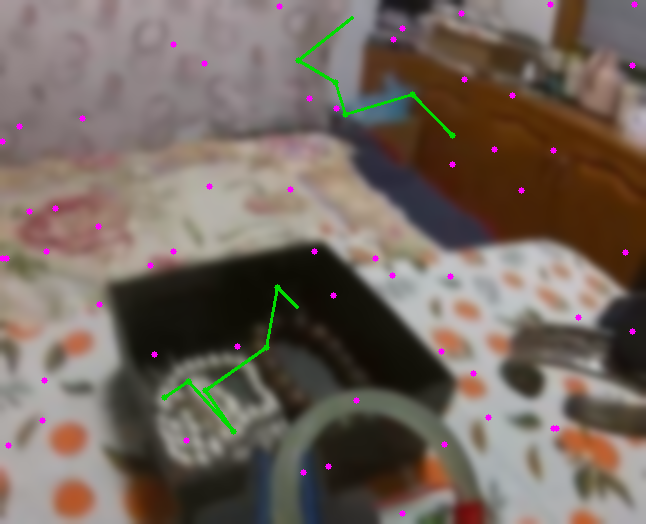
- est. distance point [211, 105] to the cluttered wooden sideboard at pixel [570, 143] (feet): 4.6
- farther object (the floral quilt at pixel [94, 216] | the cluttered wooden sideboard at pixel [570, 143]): cluttered wooden sideboard
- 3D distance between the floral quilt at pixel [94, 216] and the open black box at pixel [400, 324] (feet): 3.1
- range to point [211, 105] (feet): 6.6
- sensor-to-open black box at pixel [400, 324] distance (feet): 0.8
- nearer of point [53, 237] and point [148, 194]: point [53, 237]
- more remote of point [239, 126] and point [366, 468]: point [239, 126]
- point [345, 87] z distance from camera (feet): 7.5
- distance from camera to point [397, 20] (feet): 6.7
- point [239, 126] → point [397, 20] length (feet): 2.8
